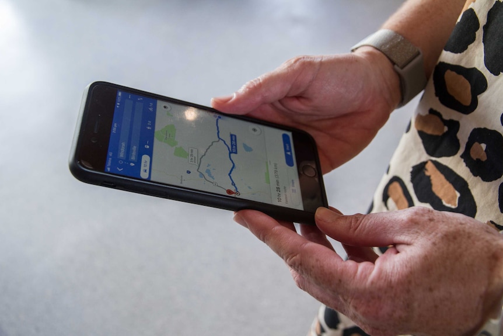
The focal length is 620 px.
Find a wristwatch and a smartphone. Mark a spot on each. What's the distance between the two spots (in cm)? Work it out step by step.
Wristwatch: pixel (400, 61), depth ≈ 36.5 cm
Smartphone: pixel (195, 153), depth ≈ 33.5 cm
Offset in the image plane ≈ 13.1 cm
Depth offset = 36.5 - 33.5 = 3.0 cm
Total distance = sqrt(offset in the image plane^2 + depth offset^2) = sqrt(13.1^2 + 3.0^2) = 13.4 cm
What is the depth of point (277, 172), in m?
0.349
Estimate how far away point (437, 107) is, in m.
0.335
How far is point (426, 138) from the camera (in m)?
0.341
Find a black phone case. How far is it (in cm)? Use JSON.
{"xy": [171, 189], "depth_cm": 31.5}
